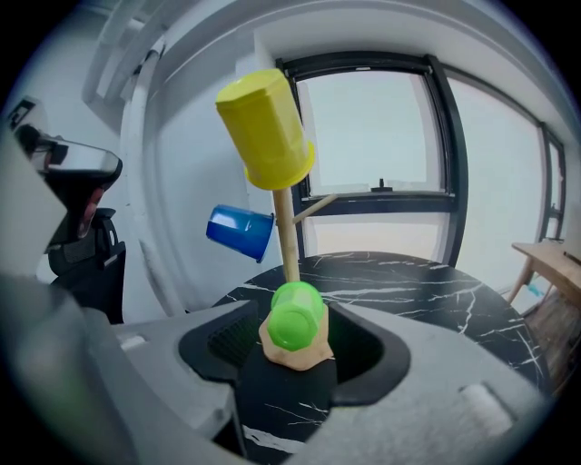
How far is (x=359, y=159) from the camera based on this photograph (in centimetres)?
63.9

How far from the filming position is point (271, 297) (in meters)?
0.351

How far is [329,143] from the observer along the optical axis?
0.654 m

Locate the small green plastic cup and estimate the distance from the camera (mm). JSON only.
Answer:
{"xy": [295, 317], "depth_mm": 82}

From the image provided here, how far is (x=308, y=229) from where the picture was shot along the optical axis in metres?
0.790

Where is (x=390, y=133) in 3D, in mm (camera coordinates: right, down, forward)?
(529, -538, 539)

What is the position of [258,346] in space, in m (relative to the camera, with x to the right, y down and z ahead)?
(-0.063, 0.213, 0.210)

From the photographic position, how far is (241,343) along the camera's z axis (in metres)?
0.068

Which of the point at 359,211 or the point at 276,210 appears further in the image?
the point at 359,211

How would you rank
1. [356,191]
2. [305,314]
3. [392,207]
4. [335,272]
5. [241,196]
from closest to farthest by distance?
1. [305,314]
2. [335,272]
3. [241,196]
4. [392,207]
5. [356,191]

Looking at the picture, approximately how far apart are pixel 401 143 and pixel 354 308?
2.937 feet

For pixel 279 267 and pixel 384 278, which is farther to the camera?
pixel 279 267

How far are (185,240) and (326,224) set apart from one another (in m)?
0.828

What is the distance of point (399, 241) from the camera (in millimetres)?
679

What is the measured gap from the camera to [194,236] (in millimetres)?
643

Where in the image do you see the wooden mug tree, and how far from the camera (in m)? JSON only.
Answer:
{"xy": [283, 228], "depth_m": 0.171}

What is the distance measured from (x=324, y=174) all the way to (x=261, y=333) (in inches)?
29.85

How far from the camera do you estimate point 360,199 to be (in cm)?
64.1

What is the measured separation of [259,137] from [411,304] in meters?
0.402
